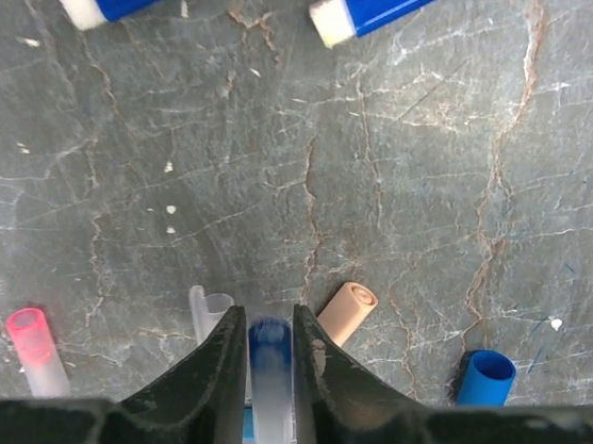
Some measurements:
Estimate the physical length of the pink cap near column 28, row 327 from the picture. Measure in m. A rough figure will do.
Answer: It's about 0.02 meters long.
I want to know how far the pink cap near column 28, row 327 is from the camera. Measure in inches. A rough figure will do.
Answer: 6 inches or so.
